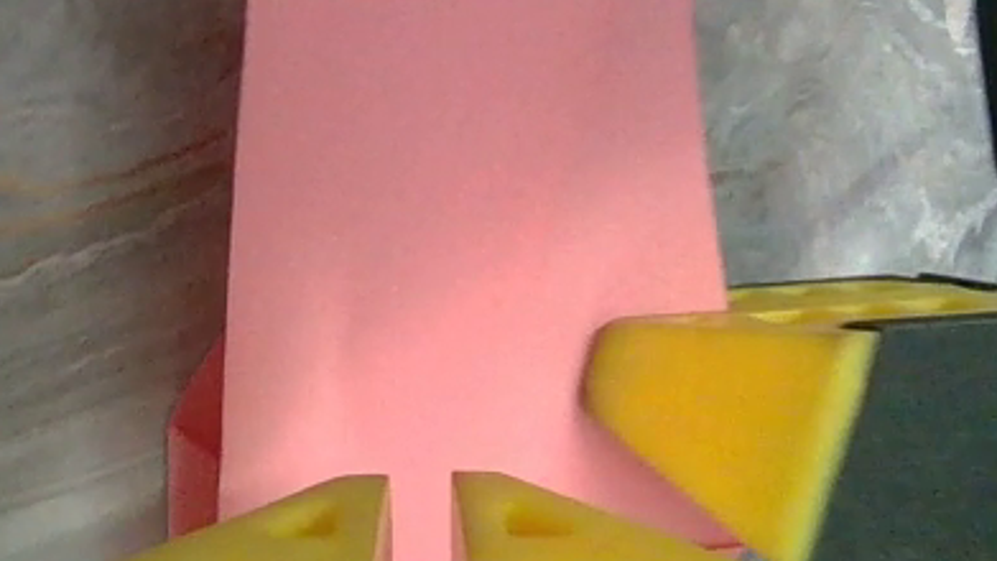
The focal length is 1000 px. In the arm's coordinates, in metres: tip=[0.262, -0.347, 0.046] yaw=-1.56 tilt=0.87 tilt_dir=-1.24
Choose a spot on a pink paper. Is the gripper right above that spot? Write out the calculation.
Pink paper: at (404, 42)
Going straight down, the gripper lands at: (265, 452)
Gap right in the picture ~ 0.024 m
Gap up in the picture ~ 0.042 m
Picture right, in the arm's axes = (cos(yaw), sin(yaw)) = (cos(-1.56), sin(-1.56)) = (0.011, -1.000)
Picture up, in the arm's axes = (-sin(yaw), cos(yaw)) = (1.000, 0.011)
Move = gap right * picture right + gap up * picture up = 0.024 * (0.011, -1.000) + 0.042 * (1.000, 0.011) = (0.042, -0.024) m
Target = tip + move = (0.262, -0.347) + (0.042, -0.024) = (0.304, -0.371) m
Distance to move = sqrt(0.042**2 + (-0.024)**2) = 0.048 m
Lined up (within 0.02 m)? 0.048 >= 0.02, so no
